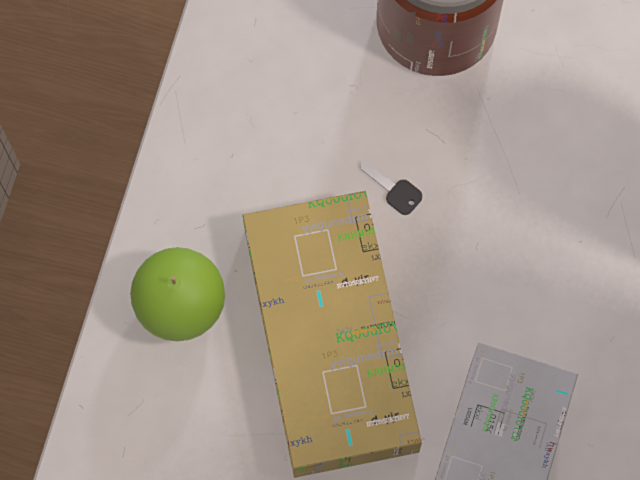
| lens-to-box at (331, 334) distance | 1.2 m |
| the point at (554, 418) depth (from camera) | 1.1 m |
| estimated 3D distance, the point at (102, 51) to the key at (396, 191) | 1.1 m |
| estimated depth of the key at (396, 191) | 1.2 m |
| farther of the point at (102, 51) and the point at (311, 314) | the point at (102, 51) |
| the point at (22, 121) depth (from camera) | 2.2 m |
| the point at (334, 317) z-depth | 1.2 m |
